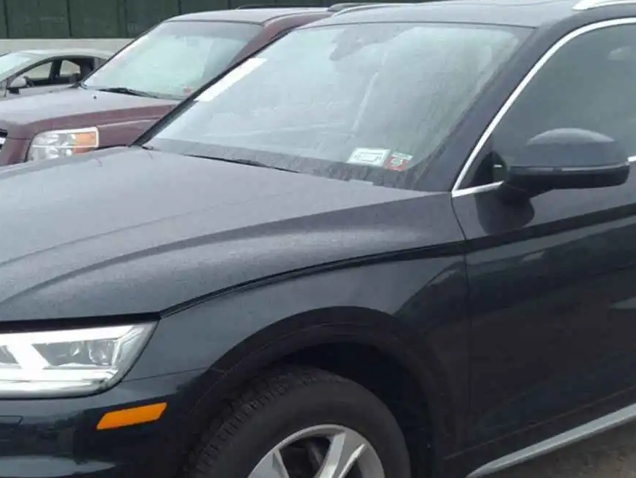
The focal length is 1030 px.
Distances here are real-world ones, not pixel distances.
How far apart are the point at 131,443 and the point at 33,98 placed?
6668 mm

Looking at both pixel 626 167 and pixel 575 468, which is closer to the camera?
pixel 626 167

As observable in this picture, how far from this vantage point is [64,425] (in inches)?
88.8

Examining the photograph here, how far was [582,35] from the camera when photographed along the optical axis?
3559 mm

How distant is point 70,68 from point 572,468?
34.2 ft

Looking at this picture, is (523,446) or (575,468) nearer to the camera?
(523,446)

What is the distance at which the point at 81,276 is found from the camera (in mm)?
2436

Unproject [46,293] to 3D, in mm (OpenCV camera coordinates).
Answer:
(-632, 127, 2388)

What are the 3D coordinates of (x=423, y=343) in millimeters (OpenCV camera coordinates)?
(293, 292, 2847)

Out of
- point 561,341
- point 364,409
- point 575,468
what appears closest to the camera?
point 364,409

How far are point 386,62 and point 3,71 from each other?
10761mm

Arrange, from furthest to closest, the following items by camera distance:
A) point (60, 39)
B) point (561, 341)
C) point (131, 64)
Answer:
point (60, 39) → point (131, 64) → point (561, 341)

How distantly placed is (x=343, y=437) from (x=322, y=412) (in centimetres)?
13

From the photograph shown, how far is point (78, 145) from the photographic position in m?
7.37

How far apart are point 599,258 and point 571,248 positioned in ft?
0.48

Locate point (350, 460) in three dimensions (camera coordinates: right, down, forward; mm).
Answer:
(88, 599, 2734)

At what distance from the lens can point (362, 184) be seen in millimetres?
3065

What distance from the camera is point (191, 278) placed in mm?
2470

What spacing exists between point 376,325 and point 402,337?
11 centimetres

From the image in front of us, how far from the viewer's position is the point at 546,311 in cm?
318

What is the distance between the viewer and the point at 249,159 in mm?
3427

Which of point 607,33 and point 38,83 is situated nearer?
point 607,33

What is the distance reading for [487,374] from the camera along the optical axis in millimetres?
3047
